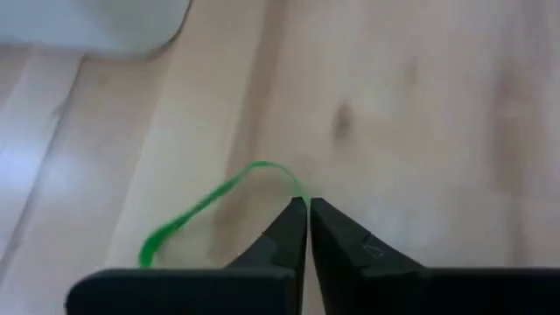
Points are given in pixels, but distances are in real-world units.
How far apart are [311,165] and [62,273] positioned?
115 mm

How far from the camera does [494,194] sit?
10.9 centimetres

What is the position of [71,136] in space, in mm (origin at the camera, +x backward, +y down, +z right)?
(-138, -12, -104)

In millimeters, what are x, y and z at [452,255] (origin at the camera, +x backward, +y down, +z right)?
(-104, 35, 63)

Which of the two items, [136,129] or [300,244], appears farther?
[136,129]

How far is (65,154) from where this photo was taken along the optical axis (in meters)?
0.135

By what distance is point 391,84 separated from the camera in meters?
0.127

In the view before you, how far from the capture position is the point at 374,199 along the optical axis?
0.113m

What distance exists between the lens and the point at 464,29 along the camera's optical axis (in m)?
0.132

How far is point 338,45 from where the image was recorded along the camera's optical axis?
0.137 meters

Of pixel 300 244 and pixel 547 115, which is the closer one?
pixel 300 244

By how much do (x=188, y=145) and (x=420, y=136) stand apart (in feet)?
0.334

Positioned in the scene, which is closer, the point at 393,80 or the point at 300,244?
the point at 300,244

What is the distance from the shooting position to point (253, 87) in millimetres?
135

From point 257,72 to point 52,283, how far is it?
0.420ft

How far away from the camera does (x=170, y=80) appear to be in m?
0.141

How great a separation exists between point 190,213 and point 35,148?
89 millimetres
